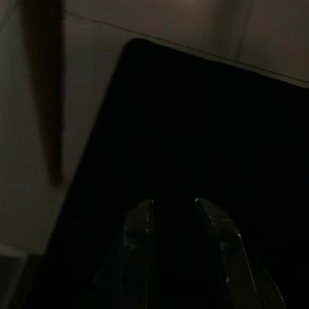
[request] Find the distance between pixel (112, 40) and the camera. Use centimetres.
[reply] 90.8 centimetres
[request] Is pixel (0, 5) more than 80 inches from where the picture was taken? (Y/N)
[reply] N
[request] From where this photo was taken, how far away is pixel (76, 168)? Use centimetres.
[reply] 77.1 centimetres
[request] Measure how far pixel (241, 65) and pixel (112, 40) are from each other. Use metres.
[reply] 0.340 metres
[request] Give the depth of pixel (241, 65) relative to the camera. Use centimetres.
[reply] 90.6 centimetres
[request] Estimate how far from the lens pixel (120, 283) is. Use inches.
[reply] 2.7 inches
